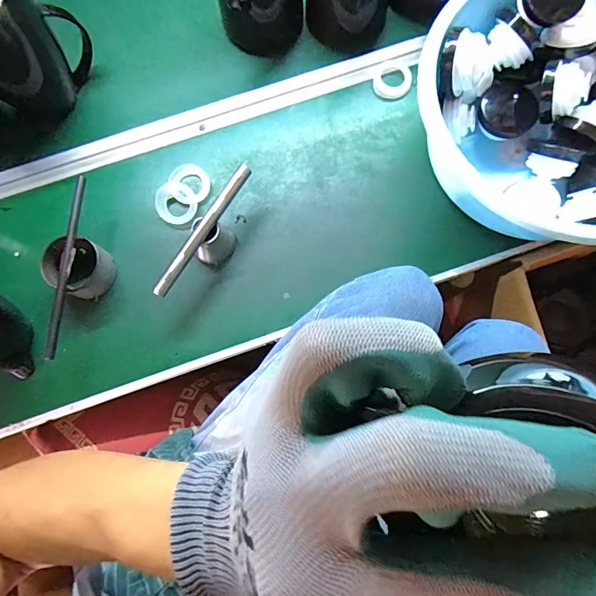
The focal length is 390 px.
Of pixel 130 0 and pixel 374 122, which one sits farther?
pixel 130 0

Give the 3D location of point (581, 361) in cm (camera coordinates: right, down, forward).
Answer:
(54.4, 12.2, 75.1)

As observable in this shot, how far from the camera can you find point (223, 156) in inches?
23.07

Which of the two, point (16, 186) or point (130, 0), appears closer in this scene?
point (16, 186)

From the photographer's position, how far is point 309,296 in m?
0.544

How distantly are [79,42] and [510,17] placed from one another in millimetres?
604

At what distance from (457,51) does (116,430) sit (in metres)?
0.687

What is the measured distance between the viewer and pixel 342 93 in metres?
0.614

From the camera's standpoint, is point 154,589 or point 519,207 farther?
point 519,207

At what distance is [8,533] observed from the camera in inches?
8.82

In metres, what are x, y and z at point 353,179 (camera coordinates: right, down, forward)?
(0.083, -0.176, 0.579)

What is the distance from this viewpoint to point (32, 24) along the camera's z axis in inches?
19.67

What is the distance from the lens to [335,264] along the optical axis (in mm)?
554

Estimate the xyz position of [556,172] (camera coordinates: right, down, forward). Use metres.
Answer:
(0.362, -0.175, 0.547)

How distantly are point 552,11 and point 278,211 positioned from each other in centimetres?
43.6

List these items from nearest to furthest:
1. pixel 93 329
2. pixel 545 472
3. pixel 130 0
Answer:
pixel 545 472, pixel 93 329, pixel 130 0

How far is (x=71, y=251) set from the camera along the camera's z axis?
1.640 feet

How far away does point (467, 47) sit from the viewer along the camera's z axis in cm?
46.4

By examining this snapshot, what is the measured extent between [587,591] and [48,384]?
60.9 cm

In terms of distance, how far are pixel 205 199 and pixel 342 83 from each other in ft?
0.937

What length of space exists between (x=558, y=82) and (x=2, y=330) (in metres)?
0.765

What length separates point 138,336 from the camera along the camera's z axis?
20.60 inches

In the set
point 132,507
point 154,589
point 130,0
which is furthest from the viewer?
point 130,0
